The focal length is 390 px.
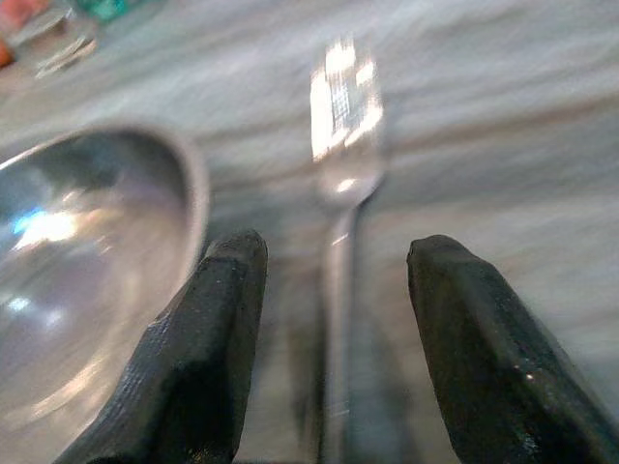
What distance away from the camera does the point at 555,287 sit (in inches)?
3.51

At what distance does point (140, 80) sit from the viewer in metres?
0.252

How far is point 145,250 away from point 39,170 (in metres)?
0.065

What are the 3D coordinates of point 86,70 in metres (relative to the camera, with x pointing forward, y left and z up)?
(0.300, 0.170, 0.120)

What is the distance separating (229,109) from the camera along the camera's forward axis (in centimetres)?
18.9

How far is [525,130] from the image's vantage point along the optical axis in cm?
12.2

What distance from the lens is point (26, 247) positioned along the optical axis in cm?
16.3

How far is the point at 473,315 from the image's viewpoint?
0.066 meters

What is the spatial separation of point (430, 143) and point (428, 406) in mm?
84

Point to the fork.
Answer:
(338,185)

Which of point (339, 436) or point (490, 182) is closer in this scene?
point (339, 436)

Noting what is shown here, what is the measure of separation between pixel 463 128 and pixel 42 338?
161 millimetres

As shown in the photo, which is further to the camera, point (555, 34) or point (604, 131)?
point (555, 34)

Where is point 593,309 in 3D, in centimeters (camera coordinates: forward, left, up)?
(8.4, -6.1, -1.8)

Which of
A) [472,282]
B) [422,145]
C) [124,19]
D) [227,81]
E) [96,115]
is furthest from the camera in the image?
[124,19]

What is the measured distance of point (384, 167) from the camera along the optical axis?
0.133 meters

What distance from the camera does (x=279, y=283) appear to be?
0.117m

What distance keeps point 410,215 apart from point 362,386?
0.051 m
